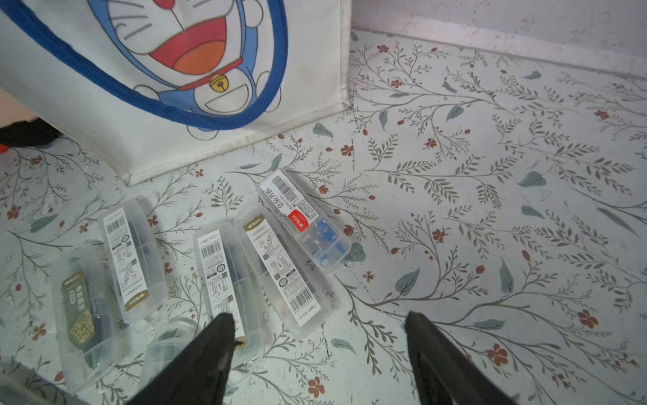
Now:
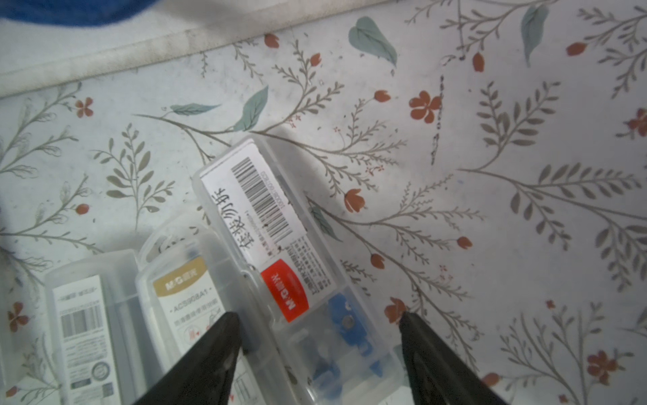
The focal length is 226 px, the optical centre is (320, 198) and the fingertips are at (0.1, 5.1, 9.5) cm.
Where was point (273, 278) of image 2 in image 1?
[292, 217]
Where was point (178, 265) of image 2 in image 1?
[253, 218]
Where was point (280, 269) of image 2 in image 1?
[295, 213]
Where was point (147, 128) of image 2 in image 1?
[229, 176]
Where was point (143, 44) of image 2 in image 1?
[227, 144]
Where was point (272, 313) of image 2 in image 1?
[293, 230]
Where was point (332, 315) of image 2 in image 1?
[318, 227]
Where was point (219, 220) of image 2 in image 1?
[268, 200]
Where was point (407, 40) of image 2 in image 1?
[336, 128]
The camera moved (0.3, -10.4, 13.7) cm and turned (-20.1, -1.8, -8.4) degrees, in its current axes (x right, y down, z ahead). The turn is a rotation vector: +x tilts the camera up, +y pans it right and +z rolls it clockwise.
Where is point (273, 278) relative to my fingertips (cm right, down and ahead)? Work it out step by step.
Same point in image 1: (292, 217)
Lens distortion: small
Corrected for the turn = (292, 217) rotated by (20.1, 1.8, 8.4) degrees = (302, 133)
Shift in y = 133 - 278 = -145 px
Pixels from centre = 133 - 198 = -65 px
Depth = (focal length * move down - pixels from centre * move ahead) / shift = (226 * (-10.4) - (-65) * 13.7) / (-145) = (-2350.4 - (-890.5)) / (-145) = -1459.9 / (-145) = 10.1 cm
Right of the camera: about -2.1 cm
Down from the camera: about 3.3 cm
From the fingertips = (right, down, depth) - fingertips = (-2.1, 3.3, 10.1) - (0.1, 5.1, 9.5) = (-2.2, -1.8, 0.6) cm
Would closing now pinch that exact spot? maybe
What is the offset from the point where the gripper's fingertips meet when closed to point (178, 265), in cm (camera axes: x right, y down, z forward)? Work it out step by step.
Same point in image 1: (253, 218)
Lens distortion: small
Corrected for the turn = (253, 218) rotated by (20.1, 1.8, 8.4) degrees = (262, 128)
Shift in y = 128 - 265 = -137 px
Pixels from centre = 128 - 198 = -70 px
Depth = (focal length * move down - pixels from centre * move ahead) / shift = (226 * (-10.4) - (-70) * 13.7) / (-137) = (-2350.4 - (-959)) / (-137) = -1391.4 / (-137) = 10.2 cm
Right of the camera: about -6.4 cm
Down from the camera: about 2.8 cm
From the fingertips = (right, down, depth) - fingertips = (-6.4, 2.8, 10.2) - (0.1, 5.1, 9.5) = (-6.5, -2.3, 0.7) cm
Would closing now pinch that exact spot? no
